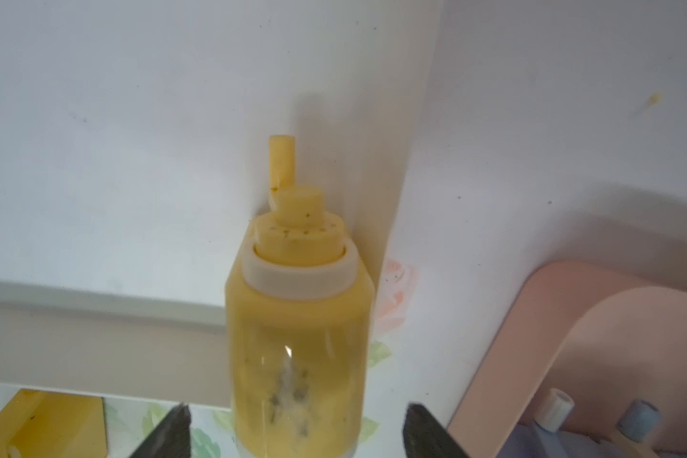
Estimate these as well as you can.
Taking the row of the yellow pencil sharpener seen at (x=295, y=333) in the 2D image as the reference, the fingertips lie below it.
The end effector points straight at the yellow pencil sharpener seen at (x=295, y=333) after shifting 0.1 cm to the left and 2.8 cm up.
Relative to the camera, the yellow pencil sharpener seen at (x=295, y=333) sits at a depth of 8.4 cm.
